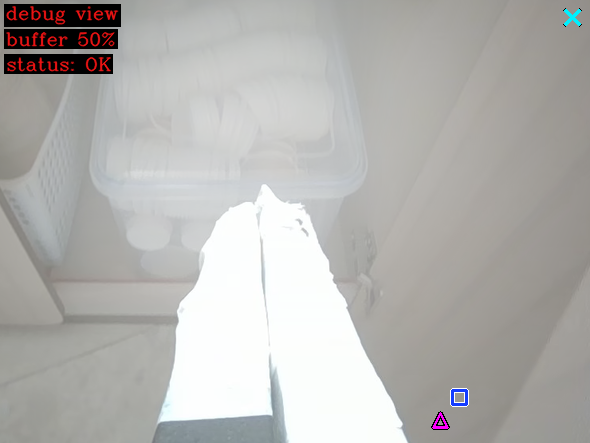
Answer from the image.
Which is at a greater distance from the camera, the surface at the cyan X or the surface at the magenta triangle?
The surface at the magenta triangle
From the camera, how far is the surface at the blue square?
17.9 in
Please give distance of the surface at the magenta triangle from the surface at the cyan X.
13.7 in
